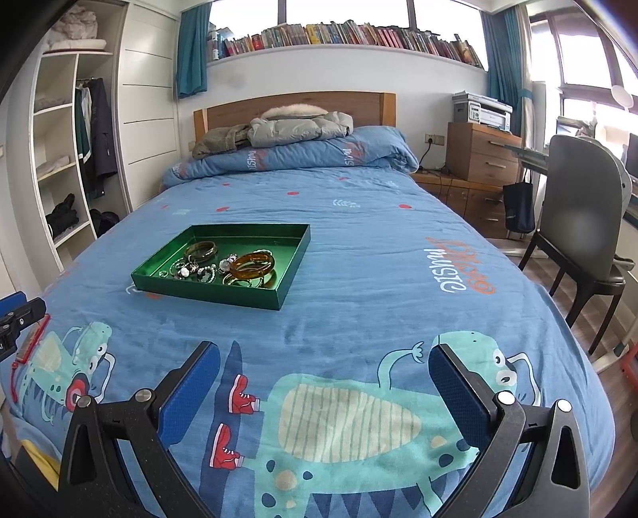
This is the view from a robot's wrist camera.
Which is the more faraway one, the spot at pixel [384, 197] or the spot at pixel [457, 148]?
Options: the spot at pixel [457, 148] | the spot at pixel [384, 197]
the spot at pixel [457, 148]
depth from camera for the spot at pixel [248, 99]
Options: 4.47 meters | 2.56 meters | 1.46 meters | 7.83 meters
1.46 meters
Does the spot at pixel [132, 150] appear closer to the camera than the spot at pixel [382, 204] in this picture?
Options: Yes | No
No
